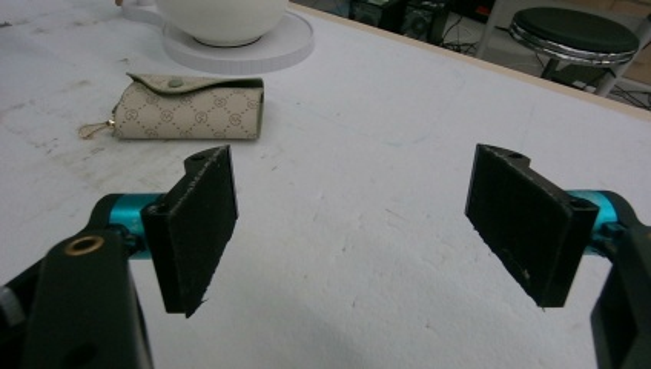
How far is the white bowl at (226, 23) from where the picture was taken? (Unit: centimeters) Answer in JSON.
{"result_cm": 30.5}

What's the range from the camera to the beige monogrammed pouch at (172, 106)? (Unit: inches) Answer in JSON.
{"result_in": 9.3}

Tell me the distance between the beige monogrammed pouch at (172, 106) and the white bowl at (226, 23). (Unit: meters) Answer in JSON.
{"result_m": 0.116}

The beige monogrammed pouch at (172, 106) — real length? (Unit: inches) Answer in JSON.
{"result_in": 4.0}

